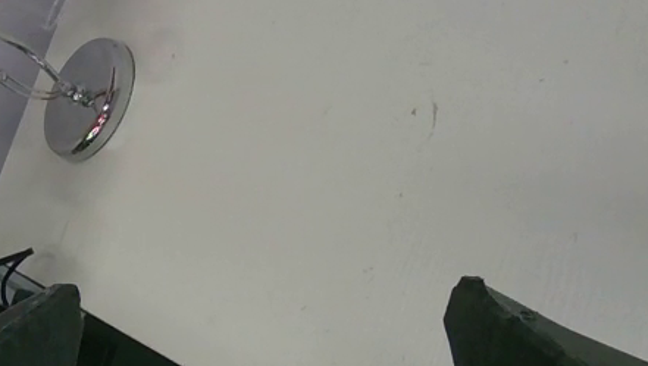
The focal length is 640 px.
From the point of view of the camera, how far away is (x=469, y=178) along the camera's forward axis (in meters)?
0.412

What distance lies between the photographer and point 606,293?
34.3 centimetres

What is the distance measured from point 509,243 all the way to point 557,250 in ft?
0.092

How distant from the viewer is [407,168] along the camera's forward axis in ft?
1.446

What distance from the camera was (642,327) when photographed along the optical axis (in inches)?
12.89

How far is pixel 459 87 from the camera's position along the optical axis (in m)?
0.438

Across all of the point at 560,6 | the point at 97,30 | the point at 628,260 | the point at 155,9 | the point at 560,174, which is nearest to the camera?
the point at 628,260

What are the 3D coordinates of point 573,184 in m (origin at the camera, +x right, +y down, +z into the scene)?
(0.141, 0.001, 0.372)

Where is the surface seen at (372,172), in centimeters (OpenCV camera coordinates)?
(3.3, -0.7, 45.7)

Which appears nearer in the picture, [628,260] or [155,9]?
[628,260]

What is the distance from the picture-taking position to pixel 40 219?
2.352 feet

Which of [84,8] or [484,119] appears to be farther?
[84,8]

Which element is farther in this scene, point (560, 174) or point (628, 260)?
point (560, 174)

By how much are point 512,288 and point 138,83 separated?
470mm

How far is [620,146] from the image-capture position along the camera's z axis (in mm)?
364

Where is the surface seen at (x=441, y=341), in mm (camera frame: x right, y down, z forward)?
(70, 96, 385)

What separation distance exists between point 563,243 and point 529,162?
54mm

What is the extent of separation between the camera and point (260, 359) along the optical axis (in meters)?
0.461

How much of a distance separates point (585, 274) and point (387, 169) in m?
0.150

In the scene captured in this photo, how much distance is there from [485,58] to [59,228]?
0.491 meters

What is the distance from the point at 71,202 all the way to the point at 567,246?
0.530m

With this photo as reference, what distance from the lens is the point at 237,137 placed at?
0.556 m

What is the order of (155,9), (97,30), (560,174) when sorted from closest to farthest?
(560,174)
(155,9)
(97,30)
